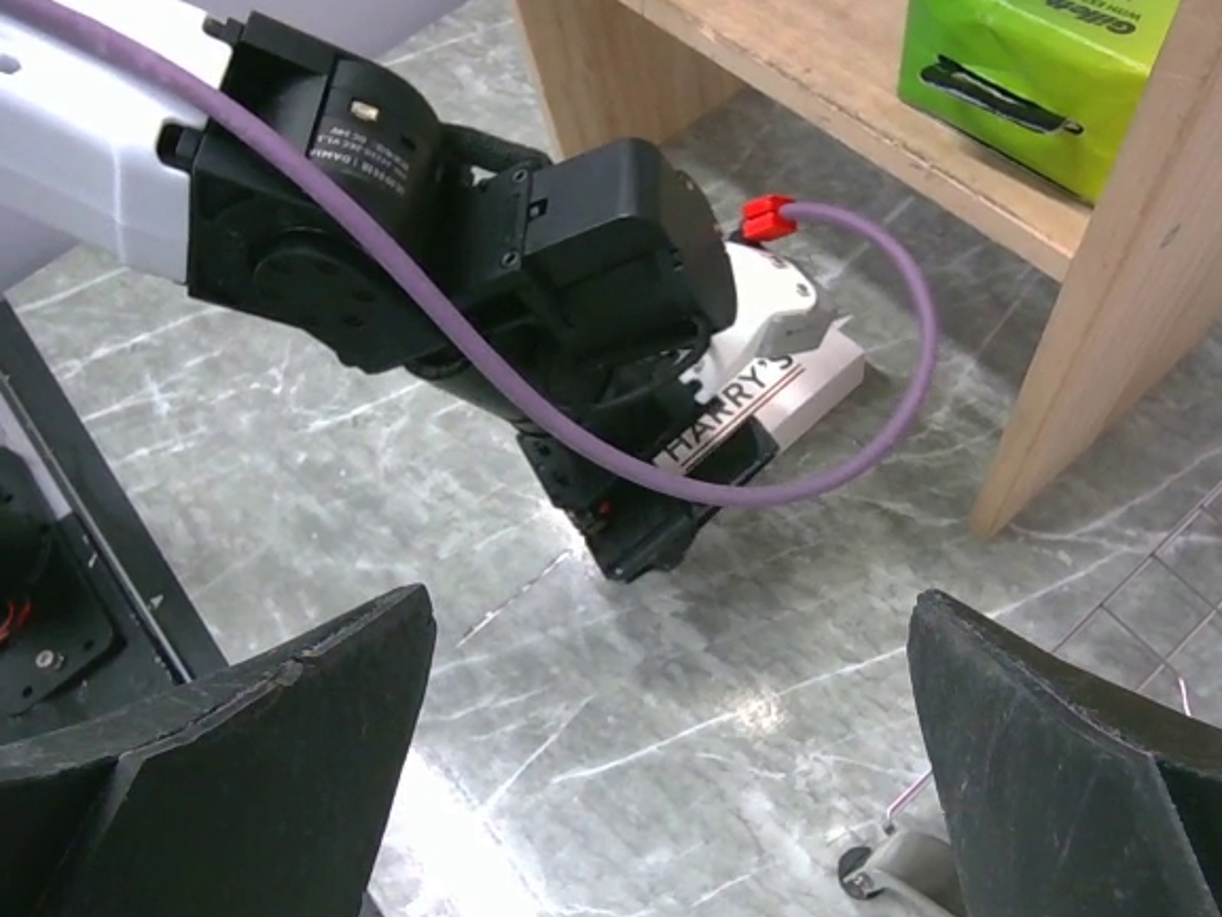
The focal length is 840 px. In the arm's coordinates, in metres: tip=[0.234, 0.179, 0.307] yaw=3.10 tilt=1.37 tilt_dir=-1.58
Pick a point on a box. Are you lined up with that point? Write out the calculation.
Box: at (1038, 79)
Going straight down, the gripper lands at: (763, 827)
Error right in the image ≈ 0.109 m
Error up in the image ≈ 0.193 m
Image right, in the arm's axes = (cos(yaw), sin(yaw)) = (cos(3.10), sin(3.10)) = (-0.999, 0.042)
Image up, in the arm's axes = (-sin(yaw), cos(yaw)) = (-0.042, -0.999)
Move = error right · image right + error up · image up = 0.109 · (-0.999, 0.042) + 0.193 · (-0.042, -0.999) = (-0.117, -0.188) m
New position = tip + move = (0.234, 0.179) + (-0.117, -0.188) = (0.117, -0.009) m
Length of the move = √((-0.117)² + (-0.188)²) = 0.221 m
Lined up (within 0.02 m)? 0.221 ≥ 0.02, so no
